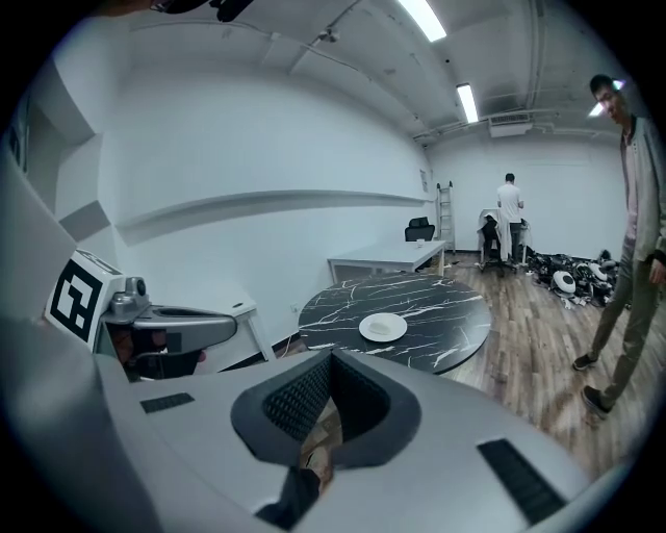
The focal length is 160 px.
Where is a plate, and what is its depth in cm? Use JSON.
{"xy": [382, 327], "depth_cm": 47.9}
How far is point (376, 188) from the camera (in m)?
2.059
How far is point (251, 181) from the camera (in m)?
1.121
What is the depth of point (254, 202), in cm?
122.7
